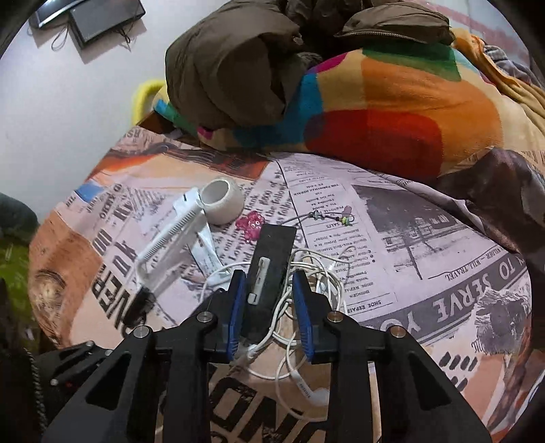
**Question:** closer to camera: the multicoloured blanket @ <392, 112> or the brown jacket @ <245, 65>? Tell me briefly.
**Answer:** Closer: the brown jacket

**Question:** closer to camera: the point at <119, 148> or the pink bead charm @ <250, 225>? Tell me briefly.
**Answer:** Closer: the pink bead charm @ <250, 225>

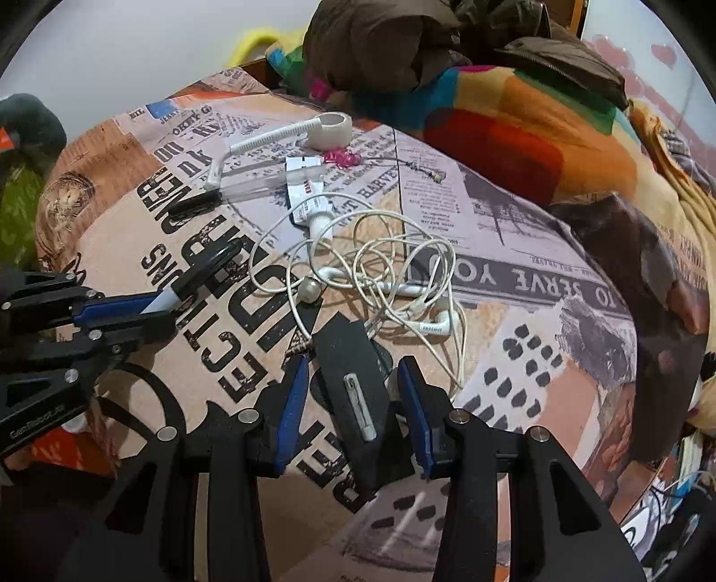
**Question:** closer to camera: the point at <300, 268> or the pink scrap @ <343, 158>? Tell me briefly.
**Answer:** Closer: the point at <300, 268>

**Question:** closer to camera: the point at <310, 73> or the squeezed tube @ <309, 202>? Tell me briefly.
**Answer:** Closer: the squeezed tube @ <309, 202>

